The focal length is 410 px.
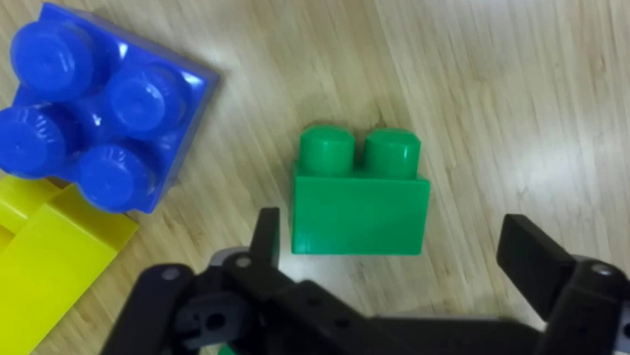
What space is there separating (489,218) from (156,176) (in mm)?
174

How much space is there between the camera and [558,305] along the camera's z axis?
9.2cm

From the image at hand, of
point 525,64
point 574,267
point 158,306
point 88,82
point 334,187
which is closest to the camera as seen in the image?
point 158,306

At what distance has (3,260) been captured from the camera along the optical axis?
177 mm

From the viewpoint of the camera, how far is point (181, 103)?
146mm

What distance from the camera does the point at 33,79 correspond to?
13.4 cm

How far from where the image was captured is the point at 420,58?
199 millimetres

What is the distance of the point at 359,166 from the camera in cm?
19.5

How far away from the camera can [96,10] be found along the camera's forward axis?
0.18 m

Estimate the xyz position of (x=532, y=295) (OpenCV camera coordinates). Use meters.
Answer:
(0.073, 0.040, 0.136)

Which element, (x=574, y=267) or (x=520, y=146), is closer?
(x=574, y=267)

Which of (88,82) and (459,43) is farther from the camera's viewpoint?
(459,43)

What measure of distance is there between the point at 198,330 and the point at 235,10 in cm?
13.9

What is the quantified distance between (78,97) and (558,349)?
156 millimetres

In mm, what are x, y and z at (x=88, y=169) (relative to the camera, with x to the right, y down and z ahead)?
(-80, -3, 144)

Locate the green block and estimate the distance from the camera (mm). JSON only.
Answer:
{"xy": [359, 213], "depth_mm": 185}

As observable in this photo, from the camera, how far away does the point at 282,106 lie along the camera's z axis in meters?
0.20

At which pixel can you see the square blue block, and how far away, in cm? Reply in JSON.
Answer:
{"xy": [102, 107], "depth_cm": 15.3}

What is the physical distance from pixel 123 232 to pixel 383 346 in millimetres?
158
